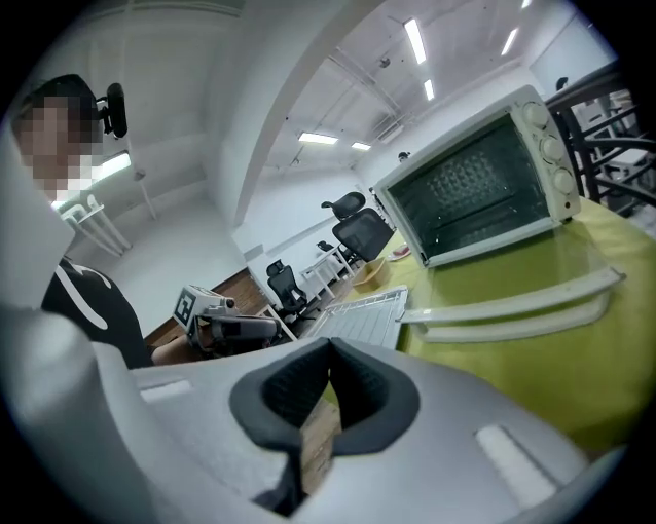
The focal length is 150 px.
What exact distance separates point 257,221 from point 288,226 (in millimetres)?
688

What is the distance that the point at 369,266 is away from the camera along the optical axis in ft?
2.148

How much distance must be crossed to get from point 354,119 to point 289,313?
4902 millimetres

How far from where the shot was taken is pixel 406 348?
23.5cm

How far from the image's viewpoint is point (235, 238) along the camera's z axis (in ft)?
8.195

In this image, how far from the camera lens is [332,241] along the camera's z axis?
4051 millimetres

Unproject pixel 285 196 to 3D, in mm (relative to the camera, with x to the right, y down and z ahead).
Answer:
(-1029, -1575, 3503)

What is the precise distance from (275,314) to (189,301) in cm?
206.5

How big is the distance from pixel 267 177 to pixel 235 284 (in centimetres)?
260.0

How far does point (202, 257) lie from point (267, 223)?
56.60 inches

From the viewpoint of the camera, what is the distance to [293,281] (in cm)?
248.3

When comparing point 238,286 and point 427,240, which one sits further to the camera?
point 238,286

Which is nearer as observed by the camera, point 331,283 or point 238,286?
point 238,286

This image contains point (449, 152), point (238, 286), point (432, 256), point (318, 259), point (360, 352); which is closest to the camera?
point (360, 352)

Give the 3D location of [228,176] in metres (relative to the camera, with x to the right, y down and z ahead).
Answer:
(-1.369, -1.184, 1.764)

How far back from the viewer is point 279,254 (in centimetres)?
308.7

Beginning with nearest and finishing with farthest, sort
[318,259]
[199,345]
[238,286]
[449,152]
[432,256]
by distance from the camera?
1. [199,345]
2. [449,152]
3. [432,256]
4. [238,286]
5. [318,259]

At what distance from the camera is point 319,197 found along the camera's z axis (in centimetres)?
418.2

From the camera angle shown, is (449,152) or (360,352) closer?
(360,352)

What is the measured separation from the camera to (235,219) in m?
2.344

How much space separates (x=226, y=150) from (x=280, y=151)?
5.738 feet

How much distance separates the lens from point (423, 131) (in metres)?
3.547

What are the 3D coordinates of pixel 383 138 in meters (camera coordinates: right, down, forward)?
(1.879, -4.246, 4.305)
